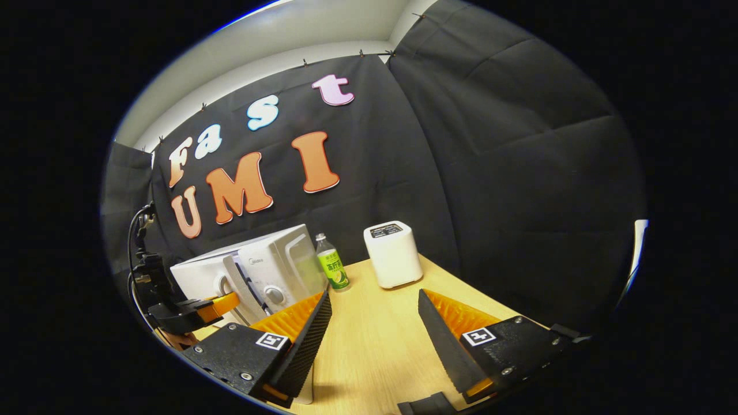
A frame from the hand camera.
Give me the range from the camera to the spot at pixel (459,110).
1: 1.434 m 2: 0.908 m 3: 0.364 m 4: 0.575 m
4: 0.575 m
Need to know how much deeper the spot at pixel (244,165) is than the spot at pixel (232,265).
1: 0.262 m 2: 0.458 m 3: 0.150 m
2: 0.458 m
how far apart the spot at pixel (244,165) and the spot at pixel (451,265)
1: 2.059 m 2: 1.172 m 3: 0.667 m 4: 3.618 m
2: 1.172 m
